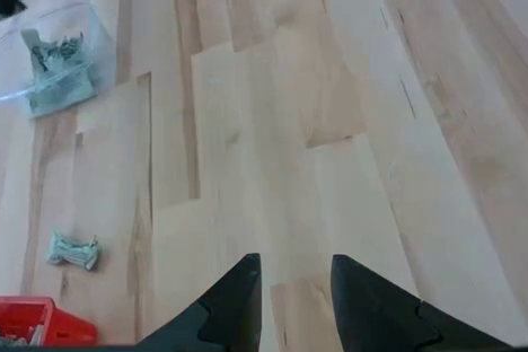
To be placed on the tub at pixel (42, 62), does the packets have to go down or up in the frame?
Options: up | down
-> up
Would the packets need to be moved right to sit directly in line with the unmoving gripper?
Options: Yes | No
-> Yes
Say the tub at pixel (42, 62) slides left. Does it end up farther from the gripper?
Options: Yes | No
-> Yes
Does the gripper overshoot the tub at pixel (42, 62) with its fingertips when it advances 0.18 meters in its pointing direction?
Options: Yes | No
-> No
